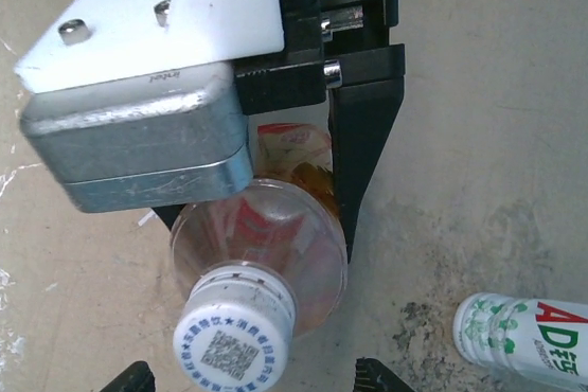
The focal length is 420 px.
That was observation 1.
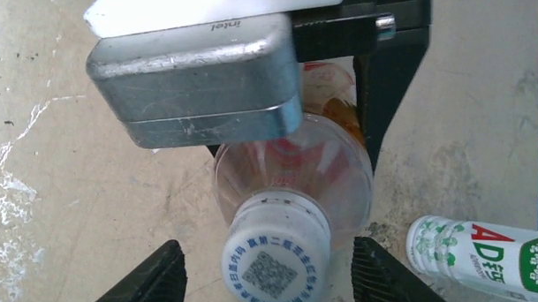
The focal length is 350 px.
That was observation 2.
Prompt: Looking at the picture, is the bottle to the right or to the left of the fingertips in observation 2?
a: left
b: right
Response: b

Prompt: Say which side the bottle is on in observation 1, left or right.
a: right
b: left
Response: a

